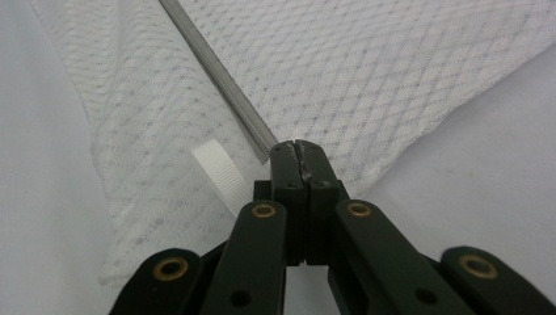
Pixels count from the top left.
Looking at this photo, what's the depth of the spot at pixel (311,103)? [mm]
Looks like 127 mm.
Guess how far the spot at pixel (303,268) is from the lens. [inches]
Close to 3.6 in.
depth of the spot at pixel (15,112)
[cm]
The camera is 15.4 cm from the spot at pixel (15,112).
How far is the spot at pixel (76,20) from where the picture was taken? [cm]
Maybe 17.0 cm.
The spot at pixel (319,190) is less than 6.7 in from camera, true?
yes
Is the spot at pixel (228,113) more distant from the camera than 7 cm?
yes
